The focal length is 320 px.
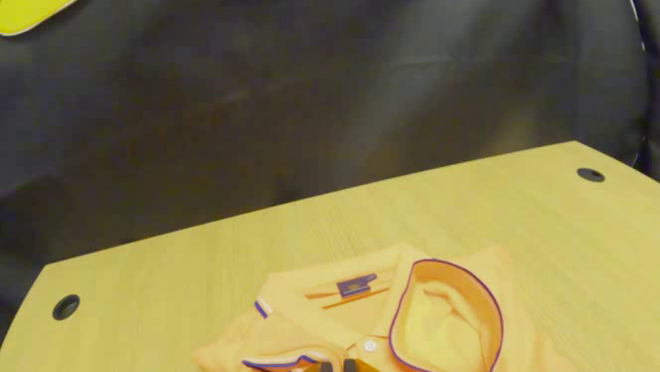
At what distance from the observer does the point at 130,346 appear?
243 mm

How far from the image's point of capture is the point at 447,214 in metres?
0.397

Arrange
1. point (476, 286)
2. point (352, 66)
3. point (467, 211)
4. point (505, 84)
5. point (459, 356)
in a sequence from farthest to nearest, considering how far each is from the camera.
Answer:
point (505, 84) → point (352, 66) → point (467, 211) → point (476, 286) → point (459, 356)

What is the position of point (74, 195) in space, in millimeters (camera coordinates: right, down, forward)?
(-414, 2, 393)

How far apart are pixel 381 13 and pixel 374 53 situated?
77 mm

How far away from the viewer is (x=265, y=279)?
12.93 inches

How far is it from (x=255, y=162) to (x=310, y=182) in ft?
0.309

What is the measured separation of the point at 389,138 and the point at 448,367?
39.4 cm

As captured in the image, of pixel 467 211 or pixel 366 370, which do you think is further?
pixel 467 211

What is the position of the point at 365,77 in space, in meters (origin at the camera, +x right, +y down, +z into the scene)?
(0.052, -0.188, 0.453)

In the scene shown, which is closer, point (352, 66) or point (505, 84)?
point (352, 66)

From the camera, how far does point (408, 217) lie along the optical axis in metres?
0.406

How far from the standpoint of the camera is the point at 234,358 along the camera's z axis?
0.690 ft

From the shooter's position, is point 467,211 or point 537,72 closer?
point 467,211

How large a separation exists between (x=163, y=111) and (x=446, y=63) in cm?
44.3

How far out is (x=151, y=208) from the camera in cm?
44.8

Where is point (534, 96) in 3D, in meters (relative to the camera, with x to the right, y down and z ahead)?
(0.403, -0.215, 0.519)

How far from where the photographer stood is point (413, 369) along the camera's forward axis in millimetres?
183

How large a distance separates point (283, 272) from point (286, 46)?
340 millimetres

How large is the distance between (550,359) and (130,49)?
0.605m

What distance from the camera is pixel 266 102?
17.14 inches

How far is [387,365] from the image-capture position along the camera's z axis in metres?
0.206

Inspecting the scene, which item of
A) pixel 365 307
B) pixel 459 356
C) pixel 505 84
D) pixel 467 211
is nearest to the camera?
pixel 459 356
